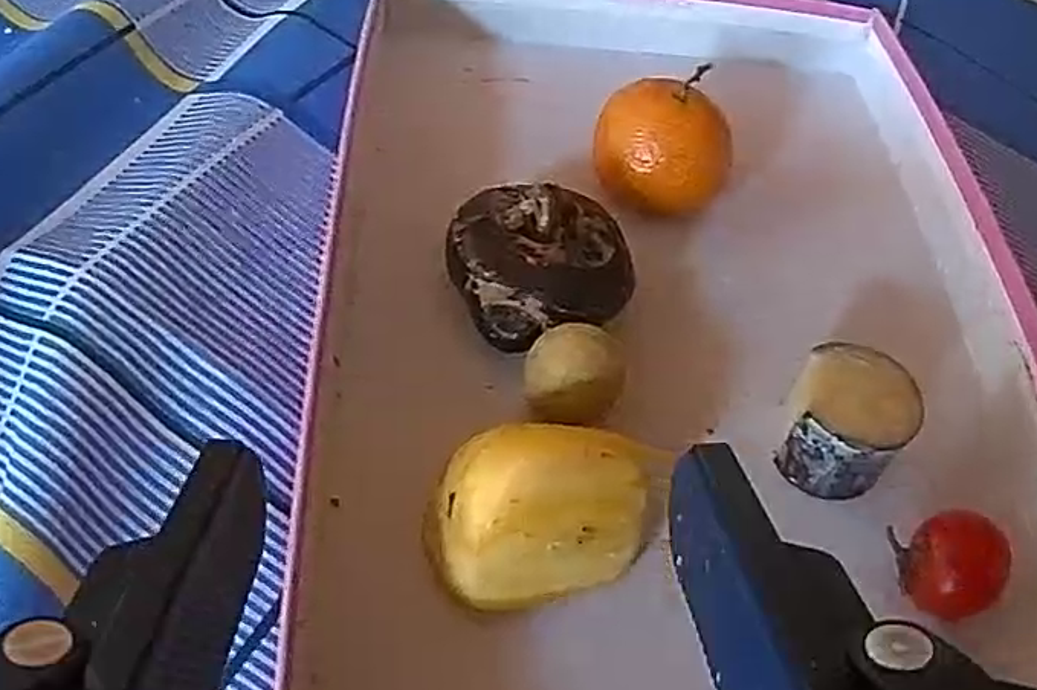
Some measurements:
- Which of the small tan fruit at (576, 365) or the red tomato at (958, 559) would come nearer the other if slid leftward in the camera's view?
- the red tomato
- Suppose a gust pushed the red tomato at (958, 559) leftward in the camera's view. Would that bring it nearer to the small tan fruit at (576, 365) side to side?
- yes
